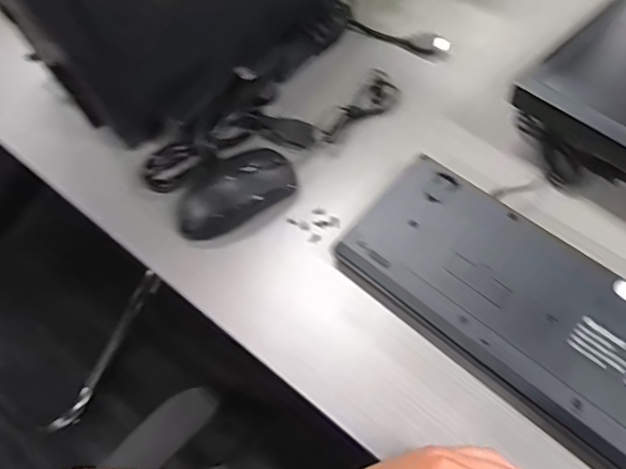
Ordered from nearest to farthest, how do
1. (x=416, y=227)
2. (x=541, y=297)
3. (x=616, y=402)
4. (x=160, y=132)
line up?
(x=616, y=402), (x=541, y=297), (x=416, y=227), (x=160, y=132)

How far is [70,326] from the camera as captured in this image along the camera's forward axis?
134.7cm

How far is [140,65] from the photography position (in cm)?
49.9

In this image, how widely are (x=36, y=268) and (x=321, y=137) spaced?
987 mm

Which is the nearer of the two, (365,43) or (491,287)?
(491,287)

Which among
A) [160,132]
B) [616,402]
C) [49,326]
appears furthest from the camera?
[49,326]

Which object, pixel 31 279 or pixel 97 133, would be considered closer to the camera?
pixel 97 133

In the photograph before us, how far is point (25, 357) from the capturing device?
1.31 meters

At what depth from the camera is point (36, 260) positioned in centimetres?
125.5

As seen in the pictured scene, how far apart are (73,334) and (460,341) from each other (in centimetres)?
118.6

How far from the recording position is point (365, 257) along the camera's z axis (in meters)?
0.42

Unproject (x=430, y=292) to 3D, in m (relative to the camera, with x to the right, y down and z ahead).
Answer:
(0.093, 0.045, 0.407)

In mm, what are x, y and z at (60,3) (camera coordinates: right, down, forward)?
(-196, -184, 436)

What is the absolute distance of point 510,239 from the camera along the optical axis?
0.41 metres

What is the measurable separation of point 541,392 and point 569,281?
0.281ft

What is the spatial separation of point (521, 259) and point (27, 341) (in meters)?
1.23

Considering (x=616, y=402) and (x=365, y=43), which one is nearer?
(x=616, y=402)

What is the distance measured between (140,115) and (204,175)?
104mm

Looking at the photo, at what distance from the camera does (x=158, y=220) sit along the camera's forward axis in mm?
524

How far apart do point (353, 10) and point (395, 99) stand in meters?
0.14

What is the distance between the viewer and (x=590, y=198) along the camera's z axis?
451 mm

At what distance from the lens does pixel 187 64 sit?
1.659 feet

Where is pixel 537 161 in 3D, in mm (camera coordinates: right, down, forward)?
(207, -67, 462)
